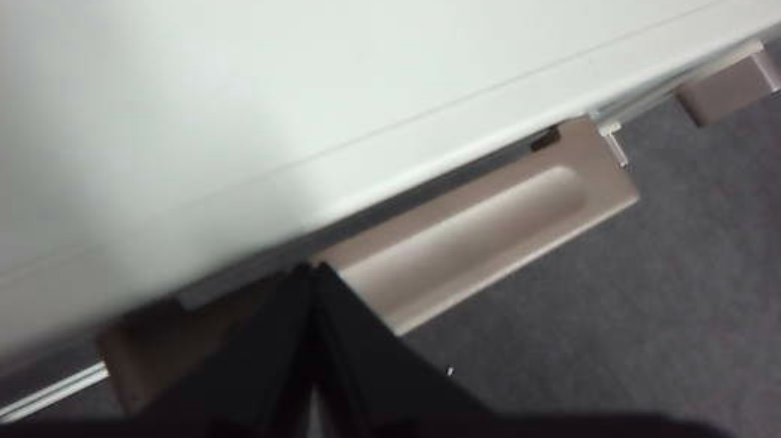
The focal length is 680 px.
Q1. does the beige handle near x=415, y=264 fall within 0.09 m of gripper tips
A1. yes

